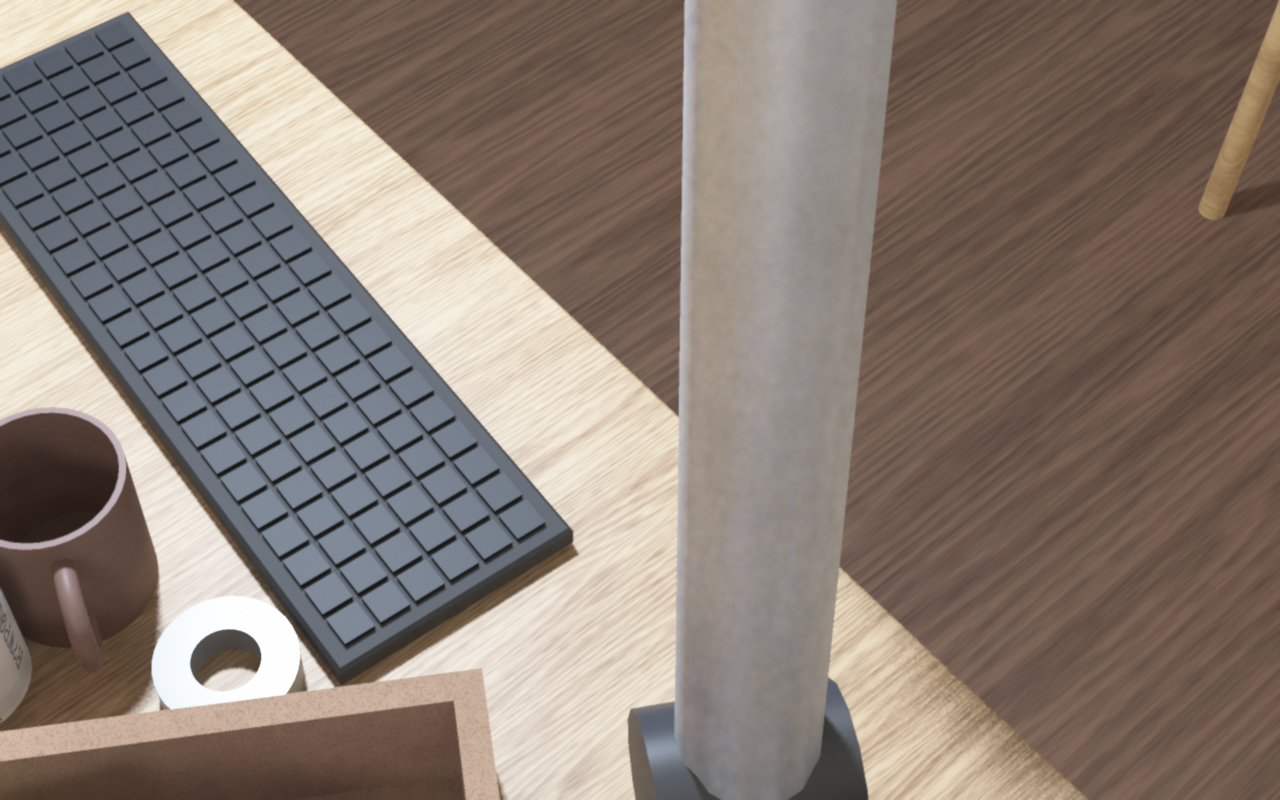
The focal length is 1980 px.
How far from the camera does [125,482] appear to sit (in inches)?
33.85

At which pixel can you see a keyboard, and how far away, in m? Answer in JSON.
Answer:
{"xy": [257, 353], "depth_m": 0.986}

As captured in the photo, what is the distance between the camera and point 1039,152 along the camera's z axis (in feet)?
7.058

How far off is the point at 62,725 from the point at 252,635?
0.364ft

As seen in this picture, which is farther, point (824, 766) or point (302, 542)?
point (302, 542)

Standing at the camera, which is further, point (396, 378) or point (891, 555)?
point (891, 555)

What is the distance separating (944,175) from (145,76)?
3.920ft

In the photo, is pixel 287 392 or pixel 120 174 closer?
pixel 287 392

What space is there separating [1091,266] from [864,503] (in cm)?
39.4

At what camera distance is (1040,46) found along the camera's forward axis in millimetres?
2248

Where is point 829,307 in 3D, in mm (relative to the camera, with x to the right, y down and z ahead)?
(53, -26, 557)

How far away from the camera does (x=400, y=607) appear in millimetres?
904

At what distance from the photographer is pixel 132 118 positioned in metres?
1.077

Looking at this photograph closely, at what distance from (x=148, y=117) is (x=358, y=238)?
14.0cm

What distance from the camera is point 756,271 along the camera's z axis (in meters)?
0.544

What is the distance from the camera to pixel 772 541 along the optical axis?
24.44 inches

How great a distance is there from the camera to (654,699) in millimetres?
899

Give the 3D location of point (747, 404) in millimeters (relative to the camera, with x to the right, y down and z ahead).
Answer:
(32, 1, 580)
